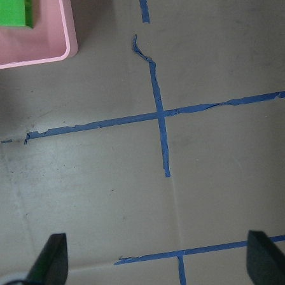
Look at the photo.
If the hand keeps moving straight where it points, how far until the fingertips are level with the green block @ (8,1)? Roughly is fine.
25 cm

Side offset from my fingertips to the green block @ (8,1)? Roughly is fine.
18 cm to the left

